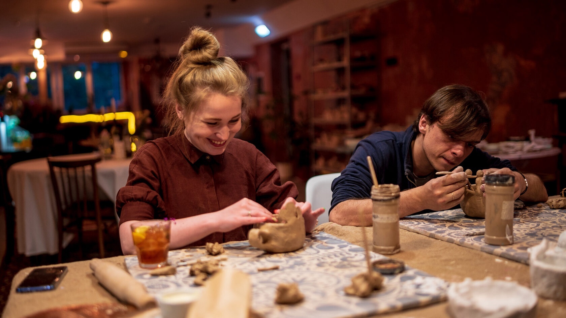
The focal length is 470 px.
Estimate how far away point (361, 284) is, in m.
0.914
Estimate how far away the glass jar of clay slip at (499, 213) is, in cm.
122.9
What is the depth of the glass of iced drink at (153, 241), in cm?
111.9
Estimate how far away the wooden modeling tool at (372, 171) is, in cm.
117.0
